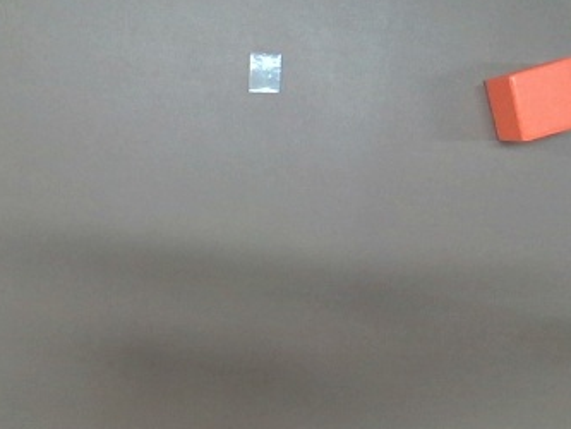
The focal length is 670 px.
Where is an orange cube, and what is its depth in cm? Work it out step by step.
Location: (540, 102)
Edge pixels: (530, 67), (547, 135)
Apparent size = sqrt((547 - 530)^2 + (135 - 67)^2) = 70 px
Actual size ≈ 5.0 cm
Distance = focal length * actual size / apparent size = 670 * 5.0 / 70 = 47.9 cm
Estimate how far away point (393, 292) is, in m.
0.54
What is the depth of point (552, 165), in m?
0.53
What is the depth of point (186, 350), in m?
0.56
